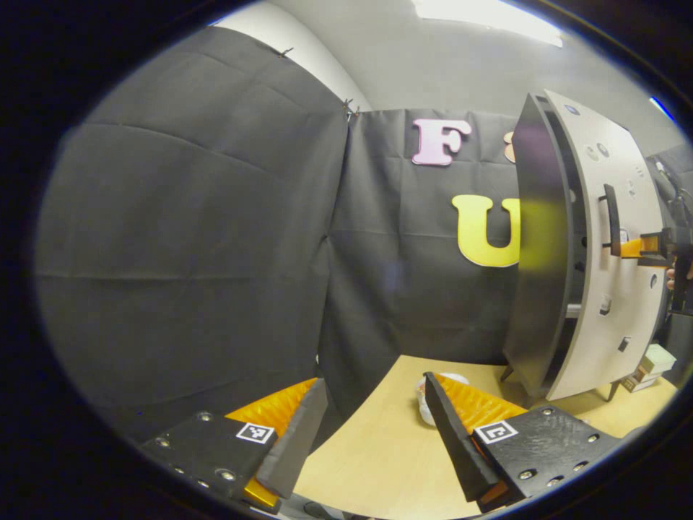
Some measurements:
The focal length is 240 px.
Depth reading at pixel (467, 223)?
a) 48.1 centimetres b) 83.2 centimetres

b) 83.2 centimetres

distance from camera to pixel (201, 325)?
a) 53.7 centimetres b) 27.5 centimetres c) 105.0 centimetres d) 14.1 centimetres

a) 53.7 centimetres

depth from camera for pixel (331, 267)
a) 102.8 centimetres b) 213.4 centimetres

a) 102.8 centimetres

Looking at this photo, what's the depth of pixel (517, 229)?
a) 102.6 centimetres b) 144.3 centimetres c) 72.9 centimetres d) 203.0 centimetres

c) 72.9 centimetres

